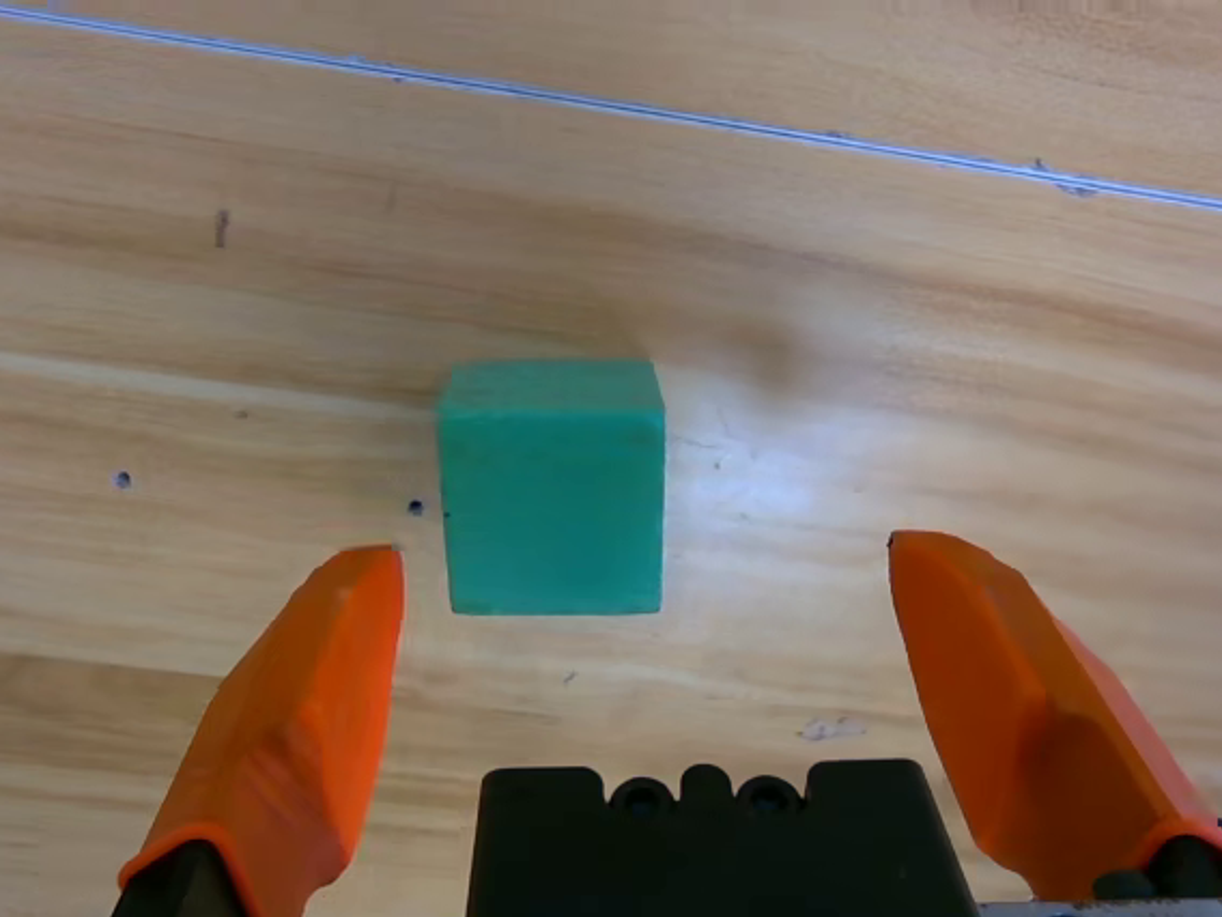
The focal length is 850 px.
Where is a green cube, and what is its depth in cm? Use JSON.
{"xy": [551, 446], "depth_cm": 14.8}
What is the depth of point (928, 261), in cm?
17.5
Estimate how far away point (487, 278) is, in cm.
17.6
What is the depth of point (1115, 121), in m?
0.164
